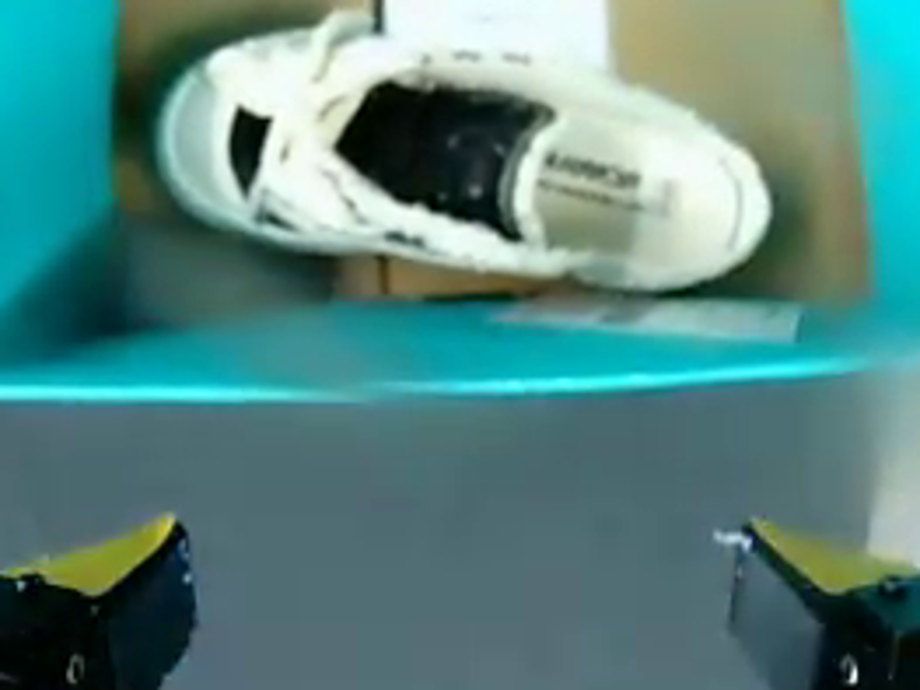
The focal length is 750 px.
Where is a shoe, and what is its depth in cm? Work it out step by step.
Position in the image: (334, 138)
Edge pixels: (452, 265), (479, 49)
Apparent size = √((479 − 452)² + (265 − 49)²) = 218 px
Physical size ≈ 8.0 cm
Distance from the camera = focal length × physical size / apparent size = 750 × 8.0 / 218 = 27.5 cm
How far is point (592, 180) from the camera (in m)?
0.29
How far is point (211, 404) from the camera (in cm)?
34.9
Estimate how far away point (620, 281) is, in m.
0.30
